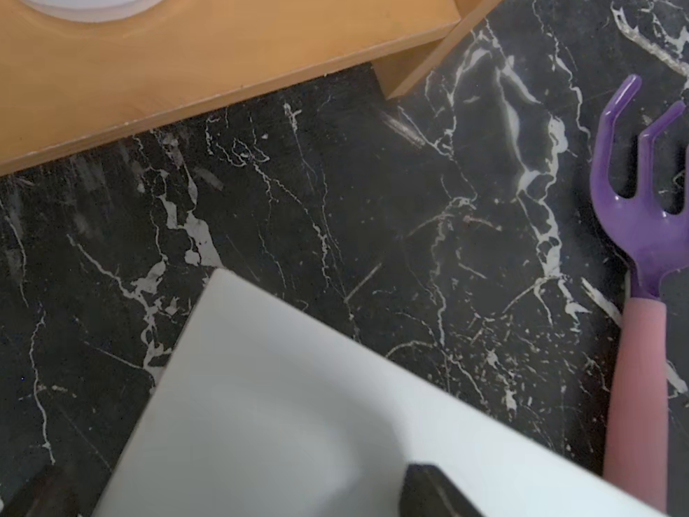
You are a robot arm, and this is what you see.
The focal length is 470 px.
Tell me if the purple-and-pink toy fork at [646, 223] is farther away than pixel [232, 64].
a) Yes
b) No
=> a
